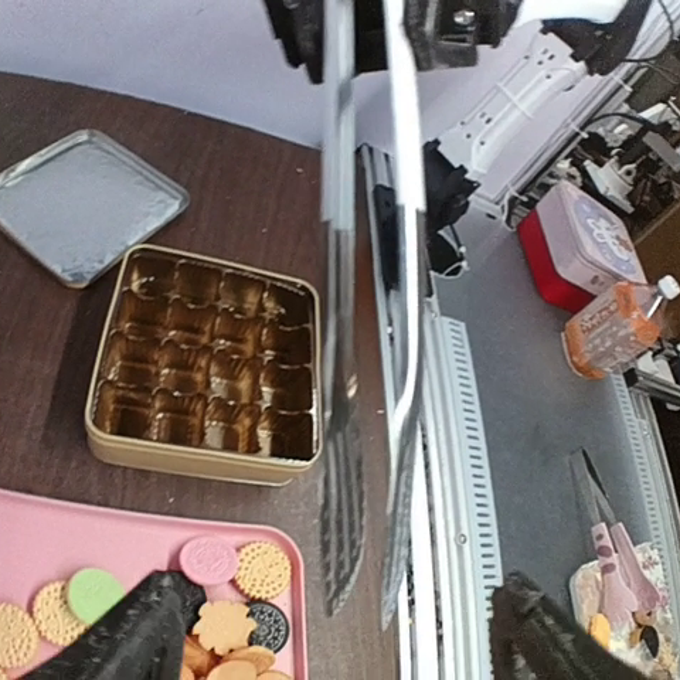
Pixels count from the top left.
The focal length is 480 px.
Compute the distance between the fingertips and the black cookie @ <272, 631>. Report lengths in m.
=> 0.275
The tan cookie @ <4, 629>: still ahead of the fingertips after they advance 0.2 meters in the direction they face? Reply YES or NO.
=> NO
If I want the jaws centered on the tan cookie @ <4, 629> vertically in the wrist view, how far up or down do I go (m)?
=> down: 0.182
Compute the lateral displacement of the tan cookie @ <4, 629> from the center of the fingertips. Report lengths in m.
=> left: 0.225
